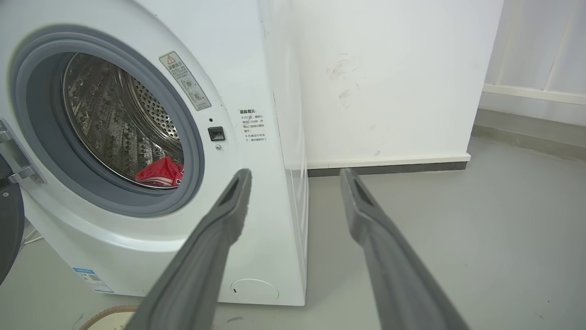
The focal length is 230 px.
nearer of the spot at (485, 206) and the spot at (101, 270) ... the spot at (101, 270)
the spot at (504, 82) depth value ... 118 centimetres
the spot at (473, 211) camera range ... 76 centimetres
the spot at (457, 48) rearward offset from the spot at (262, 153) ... 41 centimetres
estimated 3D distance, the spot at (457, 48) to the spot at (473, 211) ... 56 centimetres
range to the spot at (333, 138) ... 95 centimetres
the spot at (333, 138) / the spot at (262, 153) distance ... 67 centimetres
